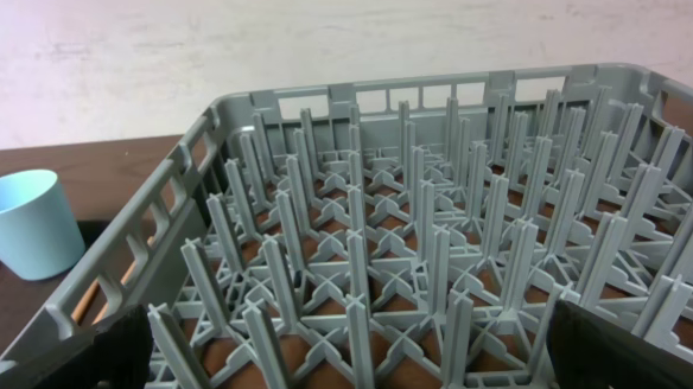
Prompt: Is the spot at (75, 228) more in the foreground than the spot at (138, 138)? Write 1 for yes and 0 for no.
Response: 1

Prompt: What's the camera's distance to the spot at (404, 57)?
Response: Its depth is about 560mm.

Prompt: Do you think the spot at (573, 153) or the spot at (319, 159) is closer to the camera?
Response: The spot at (573, 153) is in front.

